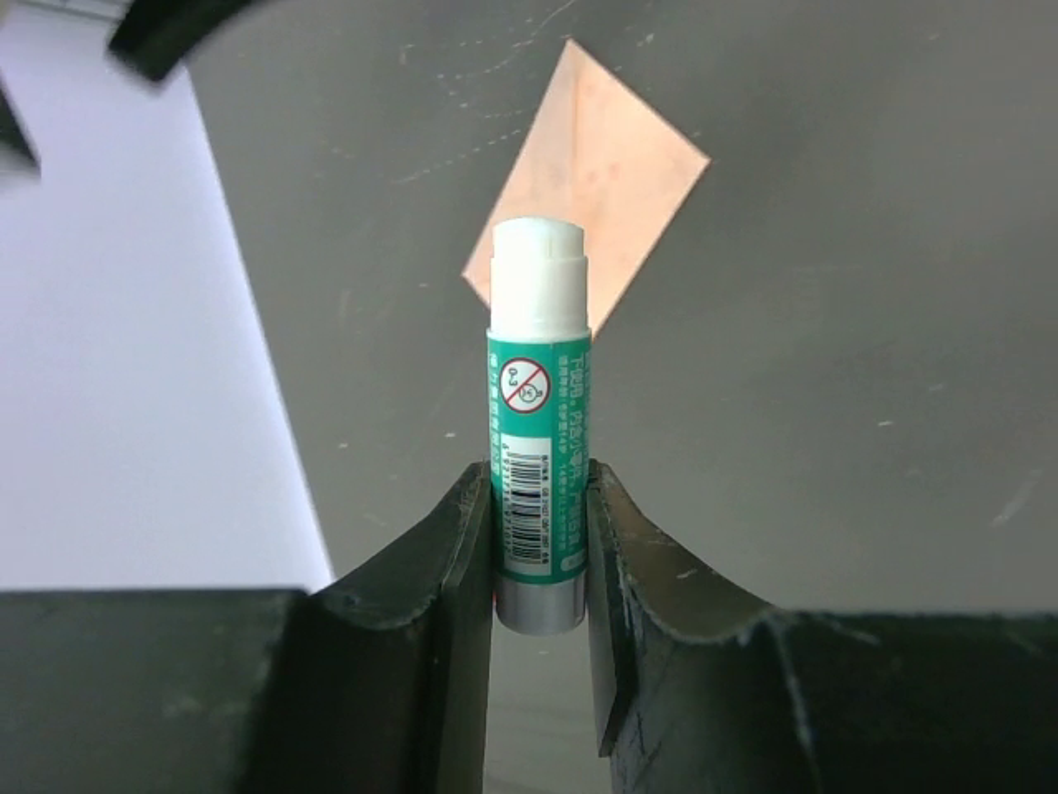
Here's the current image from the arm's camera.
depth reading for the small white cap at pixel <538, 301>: 11 centimeters
